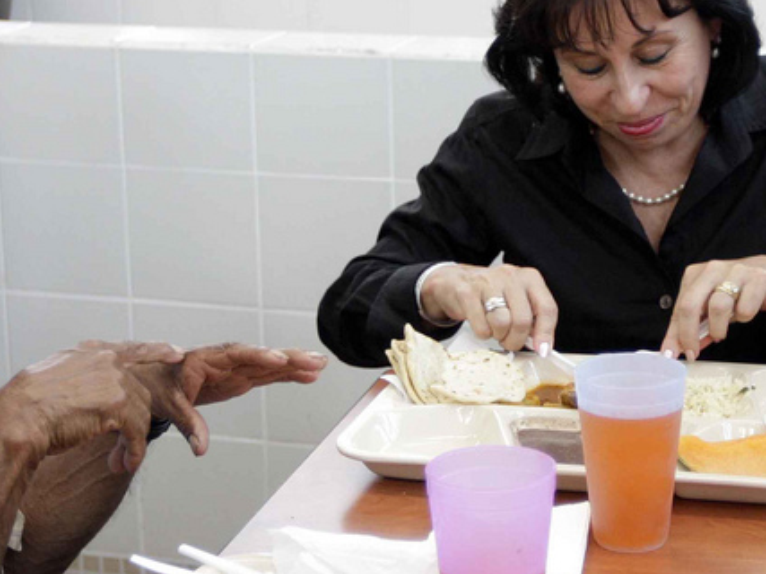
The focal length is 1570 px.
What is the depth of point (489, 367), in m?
1.605
